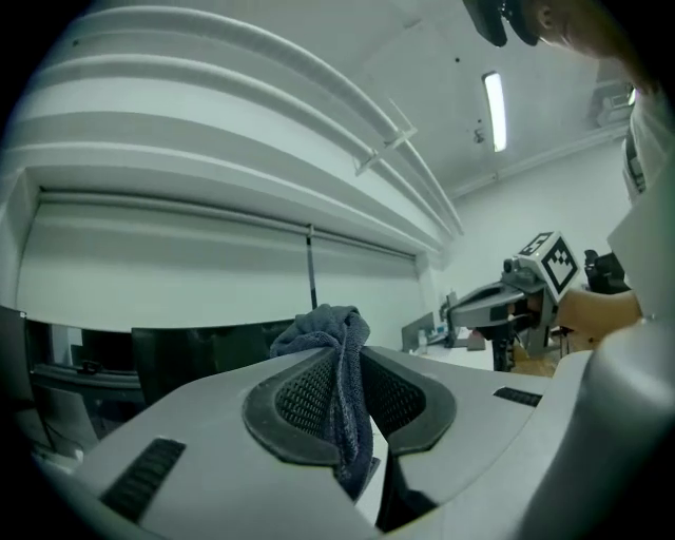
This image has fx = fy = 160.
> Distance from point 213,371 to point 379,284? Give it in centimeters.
140.8 cm
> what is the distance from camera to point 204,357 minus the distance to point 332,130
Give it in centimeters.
-36.3 cm
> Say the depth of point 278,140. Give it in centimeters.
67.5 cm
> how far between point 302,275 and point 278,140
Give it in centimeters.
78.5 cm
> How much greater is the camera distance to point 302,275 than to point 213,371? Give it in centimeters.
71.6 cm
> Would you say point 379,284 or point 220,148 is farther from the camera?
point 379,284
